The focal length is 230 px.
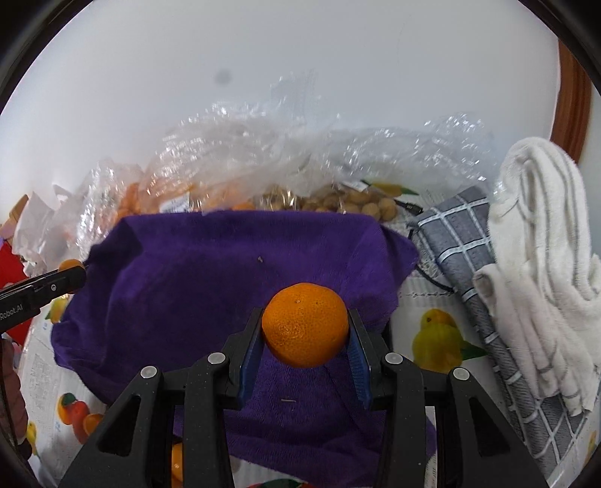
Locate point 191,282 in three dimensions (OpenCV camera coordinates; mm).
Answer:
(-114, 27, 212)

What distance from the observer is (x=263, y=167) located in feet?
0.781

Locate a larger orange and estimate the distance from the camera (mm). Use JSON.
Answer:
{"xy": [305, 325], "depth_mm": 94}

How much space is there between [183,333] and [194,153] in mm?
213

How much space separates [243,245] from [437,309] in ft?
0.667

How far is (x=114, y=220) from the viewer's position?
0.244 meters

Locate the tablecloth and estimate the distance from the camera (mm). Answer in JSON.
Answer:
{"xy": [440, 338], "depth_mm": 164}

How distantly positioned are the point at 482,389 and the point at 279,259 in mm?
199

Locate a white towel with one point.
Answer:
(545, 263)

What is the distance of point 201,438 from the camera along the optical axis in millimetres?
40

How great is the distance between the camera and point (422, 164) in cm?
18.1

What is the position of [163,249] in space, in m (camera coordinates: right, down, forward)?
(-0.174, -0.008, 0.246)

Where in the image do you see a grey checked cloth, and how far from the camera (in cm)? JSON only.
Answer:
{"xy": [471, 268], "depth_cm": 16.9}

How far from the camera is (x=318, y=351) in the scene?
0.298ft

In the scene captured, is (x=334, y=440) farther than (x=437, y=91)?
No

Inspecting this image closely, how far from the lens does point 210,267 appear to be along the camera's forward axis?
0.225m

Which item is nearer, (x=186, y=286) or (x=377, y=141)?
(x=377, y=141)

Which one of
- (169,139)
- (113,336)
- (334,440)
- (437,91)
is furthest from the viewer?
(169,139)

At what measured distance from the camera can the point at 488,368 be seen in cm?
13.5

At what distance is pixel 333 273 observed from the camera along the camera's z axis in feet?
0.691

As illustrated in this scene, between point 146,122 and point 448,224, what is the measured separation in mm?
440
